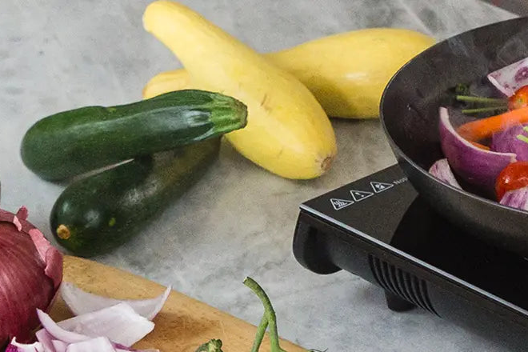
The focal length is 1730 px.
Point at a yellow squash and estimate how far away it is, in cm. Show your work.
Position in the image: (338, 68)
Endpoints: (144, 90), (430, 46)
Size in the image = √((430 − 144)² + (90 − 46)²) = 289 px
Actual size ≈ 18.2 cm
Depth = focal length × actual size / size in the image = 1730 × 18.2 / 289 = 108.9 cm
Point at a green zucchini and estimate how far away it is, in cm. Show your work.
Position in the image: (126, 131)
Endpoints: (22, 154), (244, 106)
Size in the image = √((244 − 22)² + (154 − 106)²) = 227 px
Actual size ≈ 12.9 cm
Depth = focal length × actual size / size in the image = 1730 × 12.9 / 227 = 98.3 cm
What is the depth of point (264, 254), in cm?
95.9
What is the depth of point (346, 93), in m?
1.09
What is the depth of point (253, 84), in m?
1.03
